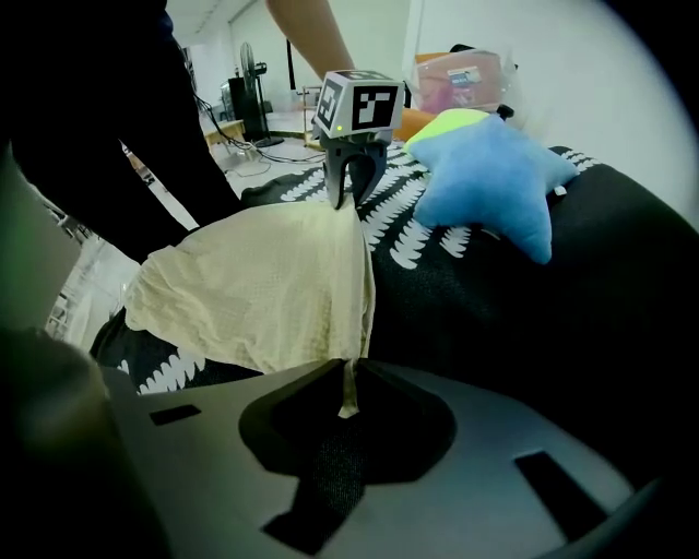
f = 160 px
Input: Estimate the camera's range to pixel (x=473, y=314). I need it in mm. A rough figure will do.
Output: 172 mm
Input: What's the distance between pixel (x=475, y=194) and pixel (x=223, y=270)? I need it in mm. A rough figure will do.
Output: 353 mm
Input: Guess how far pixel (x=475, y=194) is from the lens. I need it in mm. A rough figure will do.
Output: 191 mm
Input: Between pixel (x=309, y=227) and pixel (x=223, y=270), which is nearer the lens?
Output: pixel (x=223, y=270)
Input: Need the closer of pixel (x=395, y=217) and pixel (x=282, y=310) to the camera.
Output: pixel (x=282, y=310)
